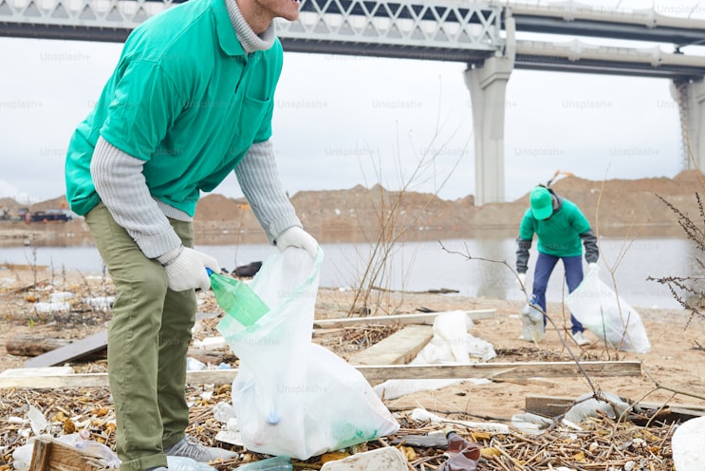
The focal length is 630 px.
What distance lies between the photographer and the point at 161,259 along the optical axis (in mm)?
2031

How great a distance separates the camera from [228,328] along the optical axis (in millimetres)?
2247

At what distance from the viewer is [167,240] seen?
2.01 m

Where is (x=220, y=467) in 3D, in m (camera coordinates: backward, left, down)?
(-2.33, 0.48, 0.85)

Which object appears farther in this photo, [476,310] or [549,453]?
[476,310]

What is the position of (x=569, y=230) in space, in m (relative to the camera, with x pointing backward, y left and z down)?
(-6.26, -2.15, -0.05)

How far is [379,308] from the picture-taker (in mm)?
6458

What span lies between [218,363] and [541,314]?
9.90ft

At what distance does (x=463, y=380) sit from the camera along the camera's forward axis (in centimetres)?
364

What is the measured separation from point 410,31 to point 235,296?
118 ft

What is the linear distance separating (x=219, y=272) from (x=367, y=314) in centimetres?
419

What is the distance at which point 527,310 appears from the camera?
570 cm

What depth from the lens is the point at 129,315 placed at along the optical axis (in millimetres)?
1961

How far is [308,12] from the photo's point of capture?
3504 centimetres

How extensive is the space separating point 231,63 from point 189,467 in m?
1.36

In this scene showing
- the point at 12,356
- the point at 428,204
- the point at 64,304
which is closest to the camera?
the point at 12,356

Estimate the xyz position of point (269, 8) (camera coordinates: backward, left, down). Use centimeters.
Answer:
(-203, 27, -74)

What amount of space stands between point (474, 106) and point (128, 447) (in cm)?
4041

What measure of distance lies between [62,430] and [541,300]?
195 inches

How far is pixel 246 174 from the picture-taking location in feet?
8.40

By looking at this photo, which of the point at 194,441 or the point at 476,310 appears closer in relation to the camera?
the point at 194,441

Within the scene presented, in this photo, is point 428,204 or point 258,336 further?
point 428,204

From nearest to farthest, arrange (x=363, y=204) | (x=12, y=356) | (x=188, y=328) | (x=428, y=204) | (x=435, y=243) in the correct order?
(x=188, y=328) < (x=12, y=356) < (x=428, y=204) < (x=435, y=243) < (x=363, y=204)
